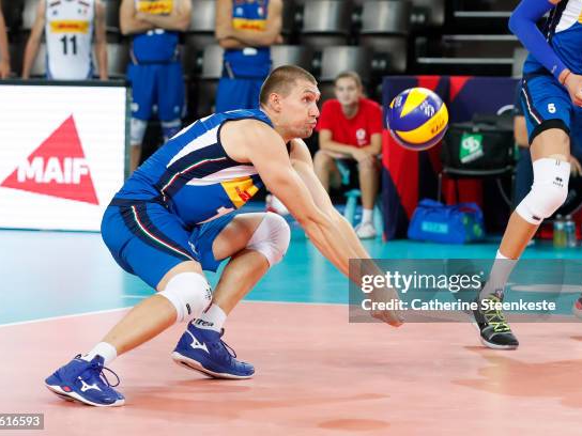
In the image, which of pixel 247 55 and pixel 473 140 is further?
pixel 247 55

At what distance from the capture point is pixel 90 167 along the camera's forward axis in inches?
788

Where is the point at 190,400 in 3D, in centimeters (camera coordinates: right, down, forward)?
(-37, 67, 875)

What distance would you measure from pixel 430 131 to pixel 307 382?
2938mm

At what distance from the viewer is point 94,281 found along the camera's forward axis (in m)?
14.9

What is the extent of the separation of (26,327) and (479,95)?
32.3 ft

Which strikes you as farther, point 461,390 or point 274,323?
point 274,323

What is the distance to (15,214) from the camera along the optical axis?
2033cm

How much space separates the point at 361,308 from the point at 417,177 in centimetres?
759

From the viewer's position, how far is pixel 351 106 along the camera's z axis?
20922 mm

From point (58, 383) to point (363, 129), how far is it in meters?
12.9

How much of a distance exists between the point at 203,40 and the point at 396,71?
115 inches

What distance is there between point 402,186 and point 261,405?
1203 cm

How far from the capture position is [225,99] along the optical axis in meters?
23.8

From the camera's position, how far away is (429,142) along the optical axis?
12219 mm

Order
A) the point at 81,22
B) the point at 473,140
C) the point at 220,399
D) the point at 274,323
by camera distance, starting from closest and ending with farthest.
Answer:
1. the point at 220,399
2. the point at 274,323
3. the point at 473,140
4. the point at 81,22

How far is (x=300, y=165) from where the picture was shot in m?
9.70

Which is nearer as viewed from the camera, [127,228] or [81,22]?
[127,228]

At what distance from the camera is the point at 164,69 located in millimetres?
23828

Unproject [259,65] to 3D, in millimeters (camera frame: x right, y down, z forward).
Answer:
(-315, -1523, 23625)

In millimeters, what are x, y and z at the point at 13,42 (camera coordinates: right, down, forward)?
(-3237, -2052, 27577)

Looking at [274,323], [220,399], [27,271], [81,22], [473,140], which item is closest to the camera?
[220,399]

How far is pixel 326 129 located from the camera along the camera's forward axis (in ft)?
69.6
